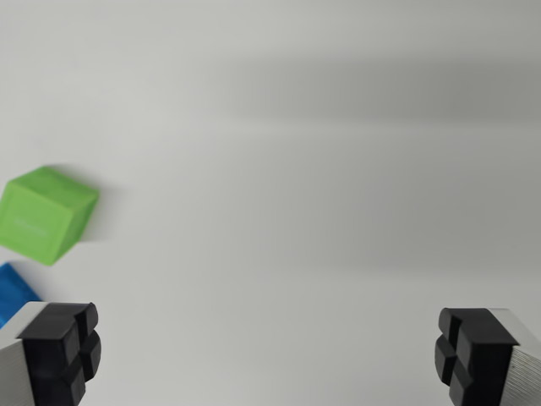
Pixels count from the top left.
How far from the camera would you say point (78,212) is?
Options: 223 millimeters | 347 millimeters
347 millimeters
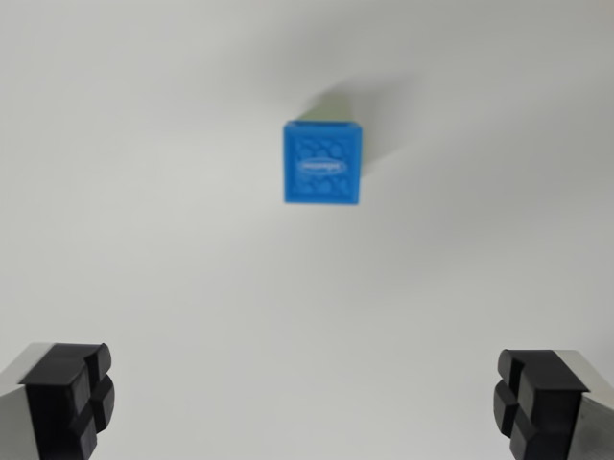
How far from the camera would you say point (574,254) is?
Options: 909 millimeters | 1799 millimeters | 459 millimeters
459 millimeters
